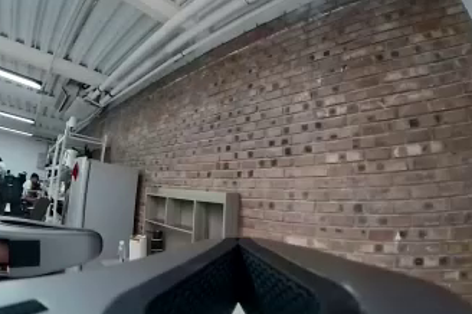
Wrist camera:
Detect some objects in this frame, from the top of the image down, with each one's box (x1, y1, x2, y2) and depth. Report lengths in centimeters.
- white metal shelving rack: [45, 127, 106, 223]; 266.6 cm
- white refrigerator: [63, 157, 138, 259]; 172.8 cm
- wooden shelf unit: [144, 187, 239, 249]; 150.6 cm

